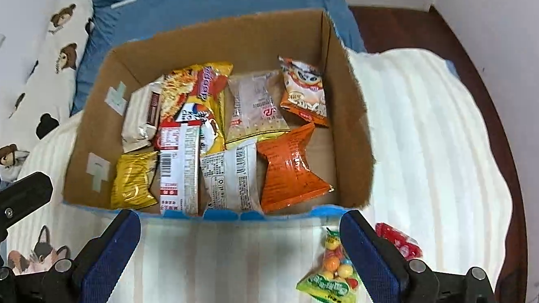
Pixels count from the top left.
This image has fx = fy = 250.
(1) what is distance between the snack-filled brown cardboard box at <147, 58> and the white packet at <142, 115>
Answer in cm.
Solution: 9.5 centimetres.
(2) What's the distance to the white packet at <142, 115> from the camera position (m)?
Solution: 0.374 metres.
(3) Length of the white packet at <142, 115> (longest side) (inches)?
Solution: 4.4 inches.
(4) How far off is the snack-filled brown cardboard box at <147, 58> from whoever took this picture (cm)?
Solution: 37.8 centimetres.
